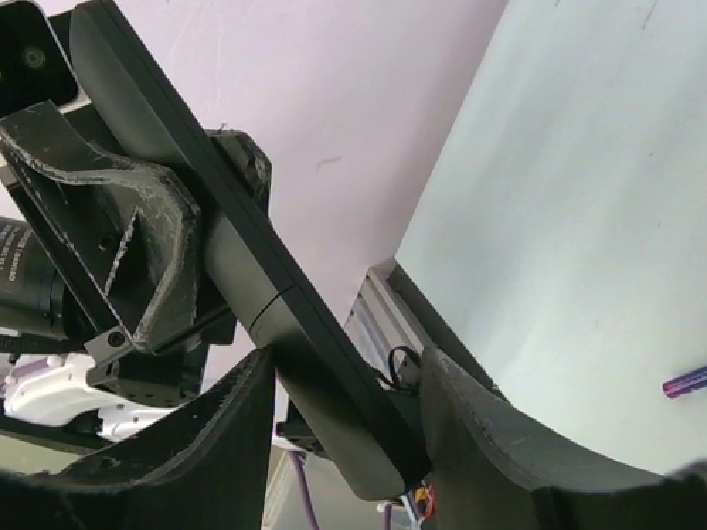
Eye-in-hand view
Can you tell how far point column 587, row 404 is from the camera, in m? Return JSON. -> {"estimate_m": 0.376}
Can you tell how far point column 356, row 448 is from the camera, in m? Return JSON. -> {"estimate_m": 0.130}
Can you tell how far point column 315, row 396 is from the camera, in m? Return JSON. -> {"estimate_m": 0.135}
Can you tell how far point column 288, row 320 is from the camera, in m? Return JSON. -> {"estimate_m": 0.134}
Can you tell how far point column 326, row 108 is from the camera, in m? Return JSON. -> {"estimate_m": 0.698}
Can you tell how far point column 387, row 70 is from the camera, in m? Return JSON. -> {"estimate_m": 0.693}
